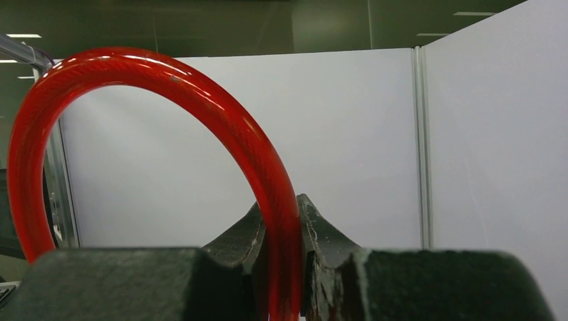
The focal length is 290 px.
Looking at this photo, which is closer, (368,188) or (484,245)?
(484,245)

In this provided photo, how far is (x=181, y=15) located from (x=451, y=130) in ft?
6.854

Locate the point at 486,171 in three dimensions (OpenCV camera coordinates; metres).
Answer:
(0.513, 0.020, 0.737)

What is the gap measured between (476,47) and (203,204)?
2.721 ft

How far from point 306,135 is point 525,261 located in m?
0.616

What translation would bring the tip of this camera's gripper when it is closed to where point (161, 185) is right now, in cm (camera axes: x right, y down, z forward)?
(-33.5, 4.0, 62.4)

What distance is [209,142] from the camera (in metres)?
0.796

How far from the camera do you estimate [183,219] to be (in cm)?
79.0

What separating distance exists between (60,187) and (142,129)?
23.6 centimetres

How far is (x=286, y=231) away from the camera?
4.10 inches

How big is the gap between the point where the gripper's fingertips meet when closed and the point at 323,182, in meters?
0.738

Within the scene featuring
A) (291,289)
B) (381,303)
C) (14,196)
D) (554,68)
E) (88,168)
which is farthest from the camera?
(88,168)

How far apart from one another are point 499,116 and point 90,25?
97.80 inches

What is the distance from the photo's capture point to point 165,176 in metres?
0.773

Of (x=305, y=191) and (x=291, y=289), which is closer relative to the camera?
(x=291, y=289)

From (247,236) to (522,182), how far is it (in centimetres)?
78.7

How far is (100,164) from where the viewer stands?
0.738m

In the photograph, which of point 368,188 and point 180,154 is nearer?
point 180,154

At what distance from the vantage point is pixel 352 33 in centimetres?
216.6

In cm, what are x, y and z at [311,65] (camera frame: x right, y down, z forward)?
(7.2, -29.2, 85.5)

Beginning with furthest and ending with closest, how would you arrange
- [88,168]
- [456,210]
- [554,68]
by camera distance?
[456,210] > [88,168] > [554,68]

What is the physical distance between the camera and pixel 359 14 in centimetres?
217.1

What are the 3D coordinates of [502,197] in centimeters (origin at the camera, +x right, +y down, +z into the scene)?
(52.8, 8.3, 70.1)

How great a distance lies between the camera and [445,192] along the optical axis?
0.876 m

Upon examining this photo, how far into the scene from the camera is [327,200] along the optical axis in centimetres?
88.4

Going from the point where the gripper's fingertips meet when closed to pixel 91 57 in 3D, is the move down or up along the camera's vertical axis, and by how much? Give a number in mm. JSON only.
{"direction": "up", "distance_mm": 56}

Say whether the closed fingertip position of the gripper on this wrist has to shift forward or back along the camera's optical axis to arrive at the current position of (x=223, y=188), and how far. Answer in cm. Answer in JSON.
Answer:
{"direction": "forward", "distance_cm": 66.0}
